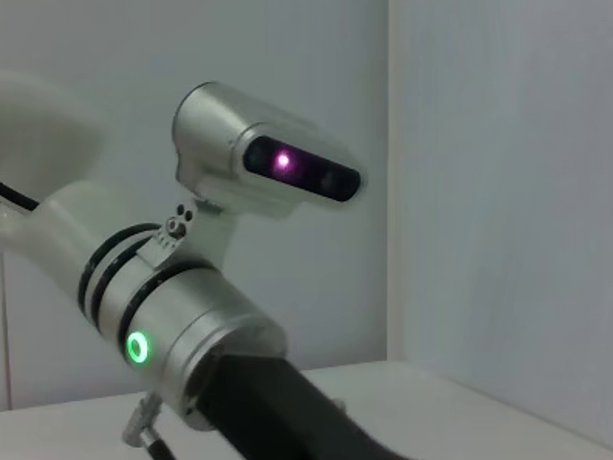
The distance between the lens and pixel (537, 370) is 0.694 metres.
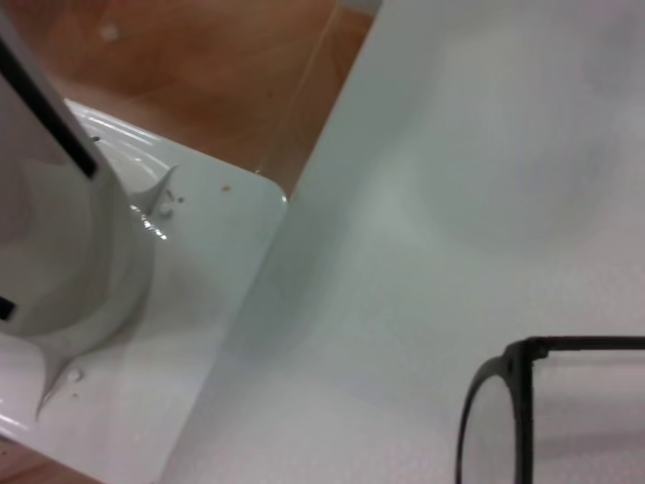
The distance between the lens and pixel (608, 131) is 0.577 metres.
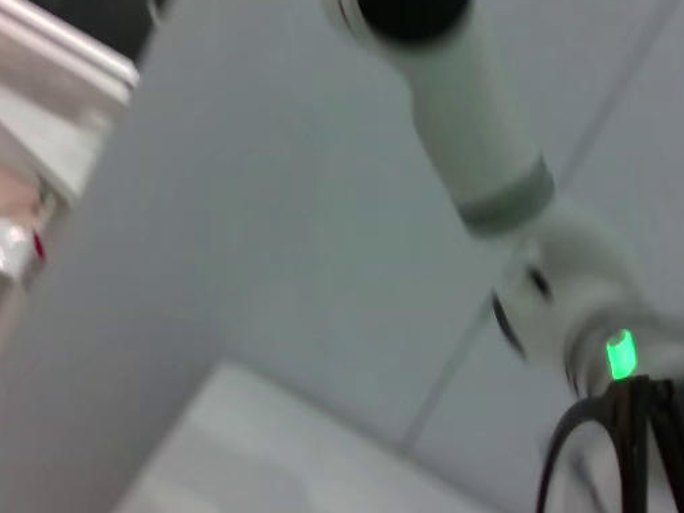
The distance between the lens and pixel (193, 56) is 0.672 metres.
